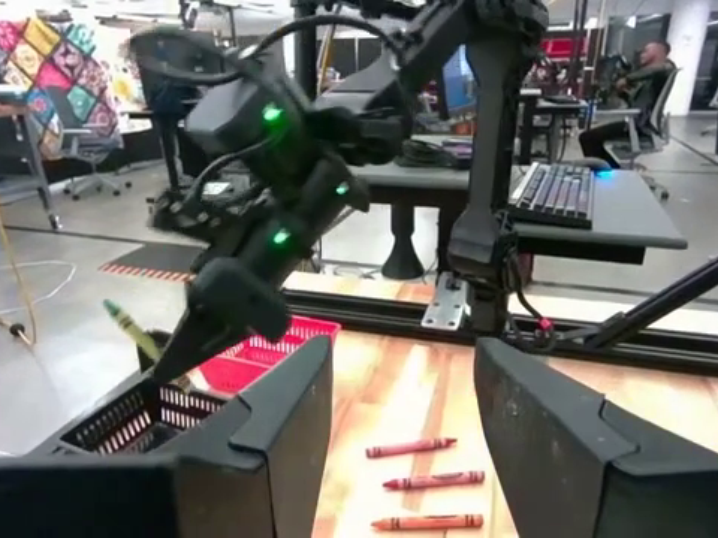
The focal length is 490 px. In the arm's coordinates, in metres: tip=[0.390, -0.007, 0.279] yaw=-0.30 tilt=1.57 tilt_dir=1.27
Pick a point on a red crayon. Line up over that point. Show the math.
Red crayon: pixel (422, 446)
Going straight down, the gripper lands: below the image
Gap right in the image ≈ 0.049 m
Gap up in the image ≈ 0.294 m
Image right, in the arm's axes = (cos(yaw), sin(yaw)) = (cos(-0.30), sin(-0.30)) = (0.955, -0.296)
Image up, in the arm's axes = (-sin(yaw), cos(yaw)) = (0.296, 0.955)
Move = gap right * image right + gap up * image up = 0.049 * (0.955, -0.296) + 0.294 * (0.296, 0.955) = (0.134, 0.266) m
Target = tip + move = (0.390, -0.007) + (0.134, 0.266) = (0.524, 0.259) m
Length of the move = sqrt(0.134^2 + 0.266^2) = 0.298 m
Lined up before the move (within 0.02 m)? 0.298 >= 0.02, so no
